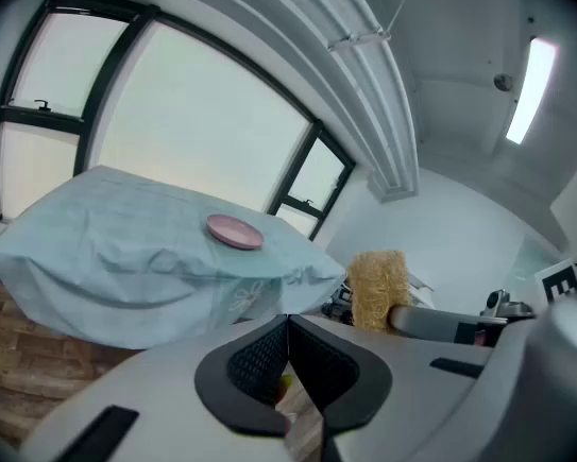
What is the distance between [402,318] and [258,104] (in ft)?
4.983

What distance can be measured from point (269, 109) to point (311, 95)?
1.205 ft

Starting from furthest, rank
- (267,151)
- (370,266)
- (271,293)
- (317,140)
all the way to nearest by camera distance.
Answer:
(317,140) > (267,151) > (271,293) > (370,266)

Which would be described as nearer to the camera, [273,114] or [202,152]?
[202,152]

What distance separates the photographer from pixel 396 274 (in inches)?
5.59

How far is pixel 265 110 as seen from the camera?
1.156 meters

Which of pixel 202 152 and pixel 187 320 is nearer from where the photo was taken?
pixel 187 320

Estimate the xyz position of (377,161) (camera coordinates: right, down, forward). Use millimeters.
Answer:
(1148, -897, 1836)

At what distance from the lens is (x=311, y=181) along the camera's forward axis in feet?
5.781

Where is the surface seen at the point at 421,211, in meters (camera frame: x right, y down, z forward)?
(1.944, -0.293, 1.962)

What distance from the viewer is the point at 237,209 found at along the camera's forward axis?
95.6cm

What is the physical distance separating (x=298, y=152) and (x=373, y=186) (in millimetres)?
1262

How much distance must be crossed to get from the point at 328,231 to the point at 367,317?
1.974m

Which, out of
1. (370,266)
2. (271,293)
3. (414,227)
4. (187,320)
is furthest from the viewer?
(414,227)

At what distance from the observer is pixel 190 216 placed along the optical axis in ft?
1.881

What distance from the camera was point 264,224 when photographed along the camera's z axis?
0.945 metres

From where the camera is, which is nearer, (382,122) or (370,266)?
(370,266)

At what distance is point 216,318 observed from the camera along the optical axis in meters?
0.427

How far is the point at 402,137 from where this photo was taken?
49.61 inches

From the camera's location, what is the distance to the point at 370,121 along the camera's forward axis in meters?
1.302

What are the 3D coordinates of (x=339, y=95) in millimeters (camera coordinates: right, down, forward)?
(428, -1148, 1092)

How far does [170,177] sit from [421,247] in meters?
2.967

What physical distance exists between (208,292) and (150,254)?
0.596 ft
